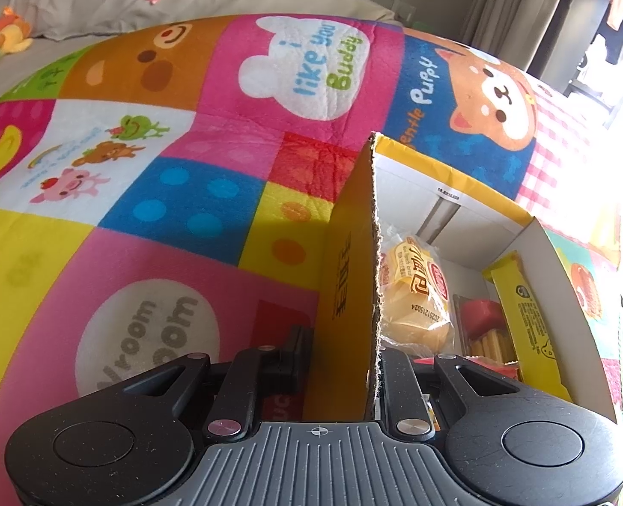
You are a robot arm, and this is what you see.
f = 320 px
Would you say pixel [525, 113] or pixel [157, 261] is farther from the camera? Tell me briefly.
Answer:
Pixel [525, 113].
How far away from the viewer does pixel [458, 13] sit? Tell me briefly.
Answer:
Looks like 77.4 centimeters.
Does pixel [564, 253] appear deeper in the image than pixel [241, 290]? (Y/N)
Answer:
Y
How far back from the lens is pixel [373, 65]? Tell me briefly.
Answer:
Somewhere near 29.8 centimeters.
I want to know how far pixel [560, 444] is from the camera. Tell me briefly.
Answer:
Roughly 4.3 centimeters.
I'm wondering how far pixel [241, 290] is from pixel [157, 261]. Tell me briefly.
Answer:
Around 5.3 centimeters, point to point.
